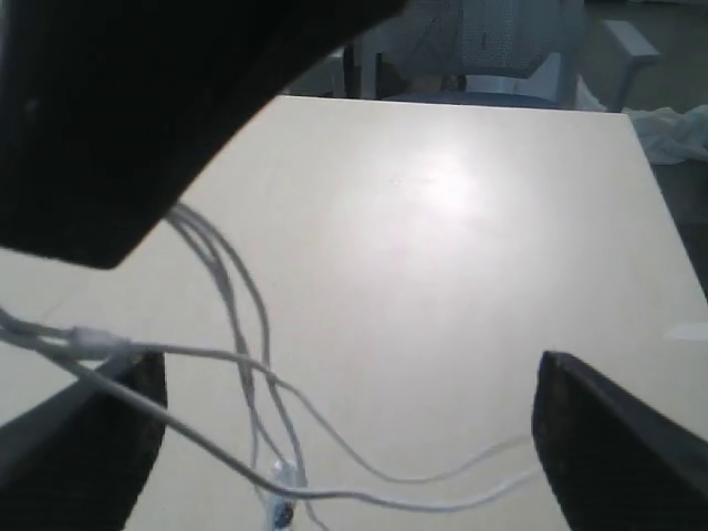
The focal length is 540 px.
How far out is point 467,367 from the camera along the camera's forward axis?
41.8 centimetres

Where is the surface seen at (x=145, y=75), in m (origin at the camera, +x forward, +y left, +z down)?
(0.067, 0.025, -0.020)

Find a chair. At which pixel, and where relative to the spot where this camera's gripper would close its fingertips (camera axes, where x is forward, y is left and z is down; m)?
[487,45], offset (1.237, -0.334, -0.515)

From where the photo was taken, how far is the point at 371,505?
1.120ft

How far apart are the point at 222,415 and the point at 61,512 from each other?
338 mm

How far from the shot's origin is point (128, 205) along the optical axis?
7.9cm

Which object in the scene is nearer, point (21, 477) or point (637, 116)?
point (21, 477)

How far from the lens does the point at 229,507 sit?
1.131 feet

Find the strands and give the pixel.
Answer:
[238, 321]

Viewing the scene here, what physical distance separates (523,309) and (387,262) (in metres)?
0.13

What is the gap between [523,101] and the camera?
51.85 inches

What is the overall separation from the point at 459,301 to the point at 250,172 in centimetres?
31.2

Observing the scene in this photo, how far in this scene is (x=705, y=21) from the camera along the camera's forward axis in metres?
2.40

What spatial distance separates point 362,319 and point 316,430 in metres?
0.11

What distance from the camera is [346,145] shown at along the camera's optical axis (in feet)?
2.27

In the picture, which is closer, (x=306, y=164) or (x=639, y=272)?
(x=639, y=272)

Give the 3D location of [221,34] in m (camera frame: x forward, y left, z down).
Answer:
(0.065, 0.015, -0.025)

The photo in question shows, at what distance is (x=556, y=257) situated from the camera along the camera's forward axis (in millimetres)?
512

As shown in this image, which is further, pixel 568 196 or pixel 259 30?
pixel 568 196
